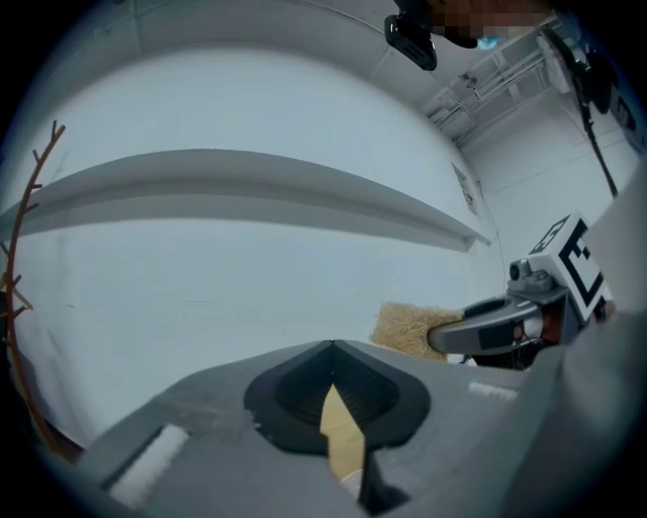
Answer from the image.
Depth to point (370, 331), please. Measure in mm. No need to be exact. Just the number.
598
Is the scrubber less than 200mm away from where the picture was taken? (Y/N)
Y
